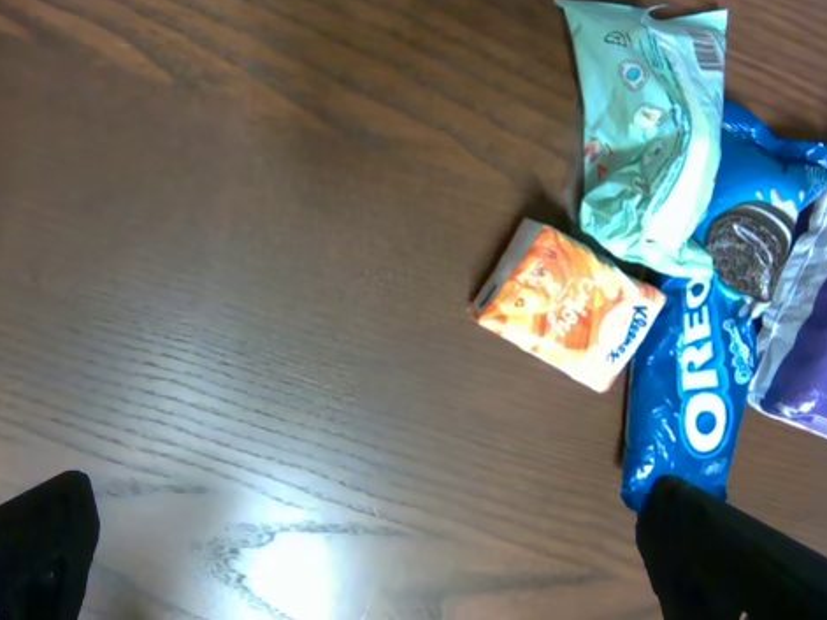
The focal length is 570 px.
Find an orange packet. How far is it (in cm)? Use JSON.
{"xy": [560, 302], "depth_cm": 25.1}
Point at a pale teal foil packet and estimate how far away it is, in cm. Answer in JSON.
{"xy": [650, 60], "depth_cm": 22.4}
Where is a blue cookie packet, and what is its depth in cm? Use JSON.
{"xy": [697, 353], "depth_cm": 26.4}
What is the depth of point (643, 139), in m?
0.23
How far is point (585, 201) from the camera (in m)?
0.26
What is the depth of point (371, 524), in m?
0.29
